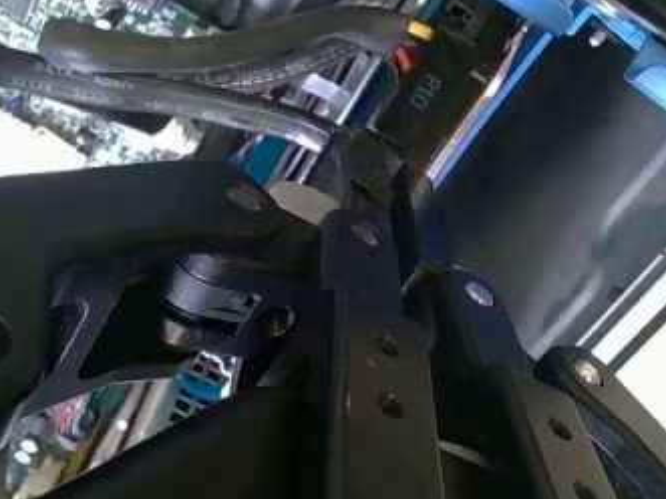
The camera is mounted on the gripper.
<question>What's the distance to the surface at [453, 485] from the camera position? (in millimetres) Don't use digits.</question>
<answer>eighty-six millimetres</answer>
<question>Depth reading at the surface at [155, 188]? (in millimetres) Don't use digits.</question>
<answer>one hundred two millimetres</answer>
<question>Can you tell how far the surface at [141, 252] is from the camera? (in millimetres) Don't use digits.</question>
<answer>ninety-four millimetres</answer>
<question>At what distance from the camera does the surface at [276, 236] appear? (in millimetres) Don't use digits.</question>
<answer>one hundred ten millimetres</answer>
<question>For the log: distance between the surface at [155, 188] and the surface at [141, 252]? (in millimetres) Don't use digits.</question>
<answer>twelve millimetres</answer>
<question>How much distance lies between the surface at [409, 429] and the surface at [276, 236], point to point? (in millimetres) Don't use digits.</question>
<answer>thirty-eight millimetres</answer>
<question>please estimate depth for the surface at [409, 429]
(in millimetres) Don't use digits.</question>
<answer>eighty-two millimetres</answer>
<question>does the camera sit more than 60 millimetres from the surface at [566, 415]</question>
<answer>yes</answer>
